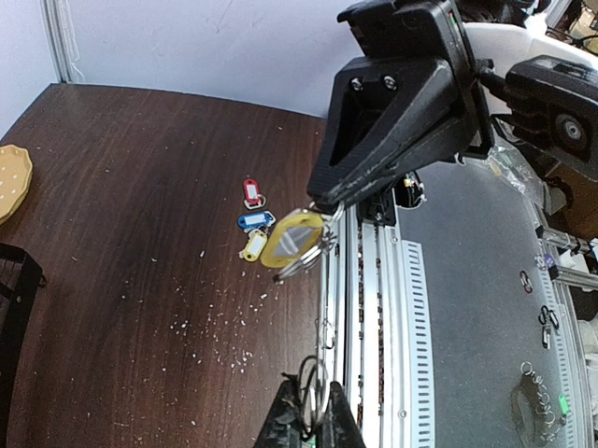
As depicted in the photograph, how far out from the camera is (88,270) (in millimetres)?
358

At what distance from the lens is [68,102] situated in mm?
508

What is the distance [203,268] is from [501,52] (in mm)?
398

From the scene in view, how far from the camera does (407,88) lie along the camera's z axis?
0.381ft

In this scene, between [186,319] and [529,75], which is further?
[186,319]

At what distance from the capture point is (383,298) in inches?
17.62

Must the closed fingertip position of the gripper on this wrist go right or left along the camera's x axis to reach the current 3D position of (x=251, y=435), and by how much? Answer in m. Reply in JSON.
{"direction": "left", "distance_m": 0.066}

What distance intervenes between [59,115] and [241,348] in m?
0.60

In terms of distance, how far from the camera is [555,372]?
441mm

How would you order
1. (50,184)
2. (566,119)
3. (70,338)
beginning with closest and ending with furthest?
(566,119)
(70,338)
(50,184)

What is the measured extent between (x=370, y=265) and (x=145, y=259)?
329 mm

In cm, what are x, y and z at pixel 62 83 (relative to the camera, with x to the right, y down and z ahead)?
(-58.8, -35.9, 53.4)

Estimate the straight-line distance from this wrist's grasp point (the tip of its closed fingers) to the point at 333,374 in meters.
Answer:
0.31

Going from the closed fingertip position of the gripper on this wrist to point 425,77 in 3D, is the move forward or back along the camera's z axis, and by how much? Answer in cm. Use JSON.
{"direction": "forward", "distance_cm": 1.8}

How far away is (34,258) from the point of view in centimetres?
33.9

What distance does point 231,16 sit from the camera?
50.1 centimetres

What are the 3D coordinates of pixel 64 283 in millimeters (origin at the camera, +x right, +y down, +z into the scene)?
(-332, 68, 338)

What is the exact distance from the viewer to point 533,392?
411 mm

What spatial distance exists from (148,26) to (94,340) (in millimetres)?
605

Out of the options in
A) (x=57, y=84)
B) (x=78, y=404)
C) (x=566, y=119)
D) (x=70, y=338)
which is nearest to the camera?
(x=566, y=119)

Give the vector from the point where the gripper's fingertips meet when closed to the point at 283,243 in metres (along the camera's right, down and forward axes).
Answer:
(-0.012, -0.048, 0.044)

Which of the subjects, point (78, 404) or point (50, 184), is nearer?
point (78, 404)

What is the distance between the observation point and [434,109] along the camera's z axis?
0.12 m

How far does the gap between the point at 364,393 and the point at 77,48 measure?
0.92m

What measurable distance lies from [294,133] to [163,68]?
350mm

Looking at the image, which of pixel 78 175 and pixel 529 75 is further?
pixel 78 175

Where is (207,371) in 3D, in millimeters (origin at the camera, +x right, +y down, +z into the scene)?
(-119, 165, 338)
